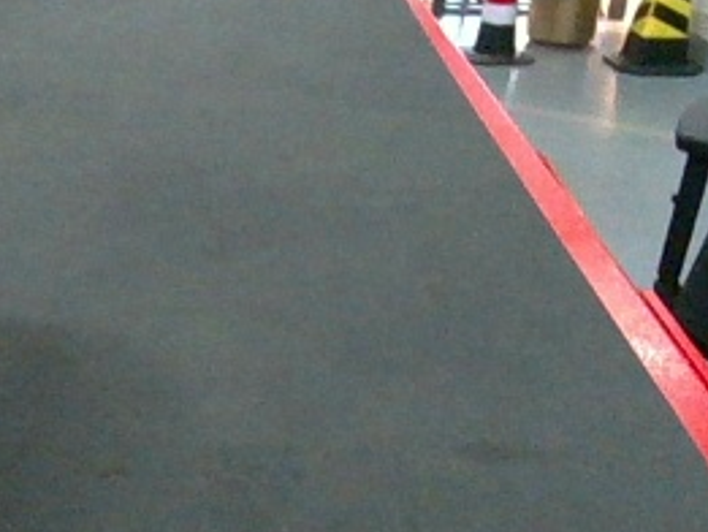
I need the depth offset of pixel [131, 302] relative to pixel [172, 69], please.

about -509 mm

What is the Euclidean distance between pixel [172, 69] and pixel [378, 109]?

about 241 mm

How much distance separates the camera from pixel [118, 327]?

about 618 mm

